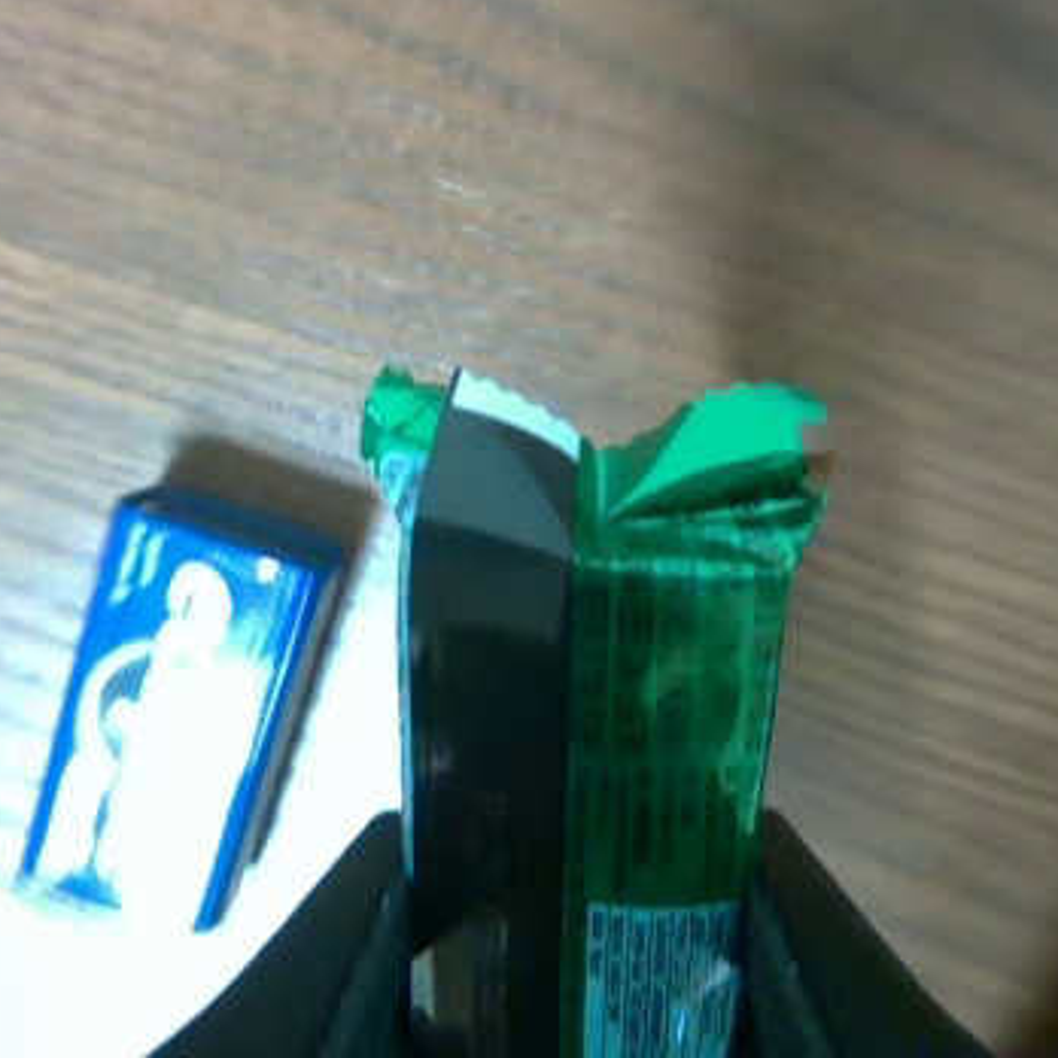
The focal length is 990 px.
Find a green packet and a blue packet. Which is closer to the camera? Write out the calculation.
Green packet: at (603, 557), depth ≈ 7.4 cm
Blue packet: at (217, 576), depth ≈ 17.0 cm
Depths: 7.4 < 17.0
Closer: green packet
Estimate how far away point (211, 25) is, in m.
0.176
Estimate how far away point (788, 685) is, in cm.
19.5
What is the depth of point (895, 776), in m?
0.198
